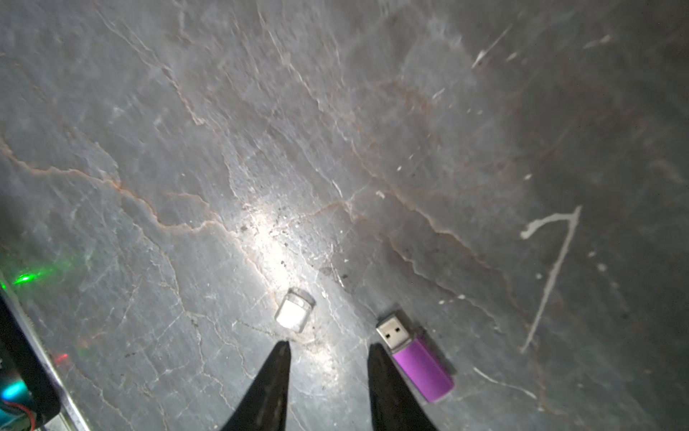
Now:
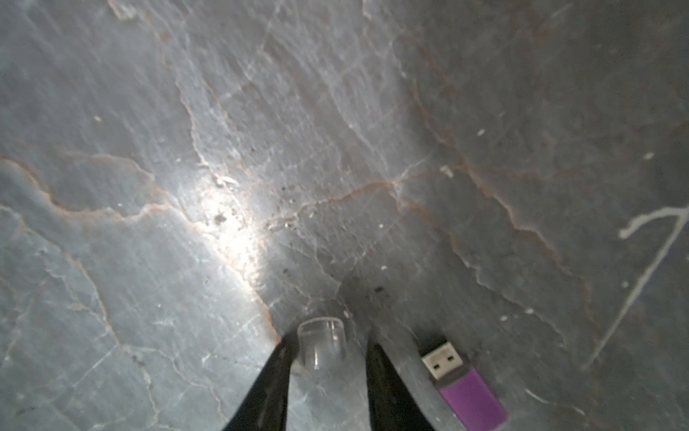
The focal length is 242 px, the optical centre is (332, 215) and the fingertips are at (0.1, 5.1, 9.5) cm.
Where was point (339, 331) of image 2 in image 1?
[320, 307]
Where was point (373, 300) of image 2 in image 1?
[341, 284]
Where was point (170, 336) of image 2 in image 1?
[214, 306]
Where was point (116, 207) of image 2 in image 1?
[188, 222]
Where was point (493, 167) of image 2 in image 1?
[412, 190]
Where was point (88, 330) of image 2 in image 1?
[168, 300]
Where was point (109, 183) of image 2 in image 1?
[186, 209]
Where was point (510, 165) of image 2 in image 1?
[423, 188]
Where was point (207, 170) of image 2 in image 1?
[237, 200]
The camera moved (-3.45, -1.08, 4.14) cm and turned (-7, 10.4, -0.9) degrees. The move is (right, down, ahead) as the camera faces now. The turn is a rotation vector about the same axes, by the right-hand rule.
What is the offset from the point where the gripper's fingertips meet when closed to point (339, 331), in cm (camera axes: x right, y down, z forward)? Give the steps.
Match in image 1: (320, 307)
Lens distortion: small
Corrected for the turn = (320, 307) rotated by (7, -10.4, 0.9) degrees = (275, 276)
Disparity in x = 275 - 339 = -64 px
Pixels from centre = 275 - 332 = -57 px
Depth = (focal length * move right - pixels from centre * move ahead) / disparity = (242 * (-3.45) - (-57) * 4.14) / (-64) = (-834.9 - (-235.98)) / (-64) = -598.92 / (-64) = 9.4 cm
Right of the camera ~ 0.3 cm
Down from the camera ~ 4.2 cm
From the fingertips = (right, down, depth) - fingertips = (0.3, 4.2, 9.4) - (0.1, 5.1, 9.5) = (0.2, -0.9, -0.1) cm
If I closed now, would that point be between the fingertips? yes
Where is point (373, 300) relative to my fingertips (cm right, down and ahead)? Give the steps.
Match in image 1: (341, 284)
Lens distortion: small
Corrected for the turn = (341, 284) rotated by (7, -10.4, 0.9) degrees = (296, 253)
Disparity in x = 296 - 373 = -77 px
Pixels from centre = 296 - 332 = -36 px
Depth = (focal length * move right - pixels from centre * move ahead) / disparity = (242 * (-3.45) - (-36) * 4.14) / (-77) = (-834.9 - (-149.04)) / (-77) = -685.86 / (-77) = 8.9 cm
Right of the camera ~ 1.5 cm
Down from the camera ~ 2.9 cm
From the fingertips = (right, down, depth) - fingertips = (1.5, 2.9, 8.9) - (0.1, 5.1, 9.5) = (1.4, -2.2, -0.6) cm
If I closed now, would that point be between the fingertips? no
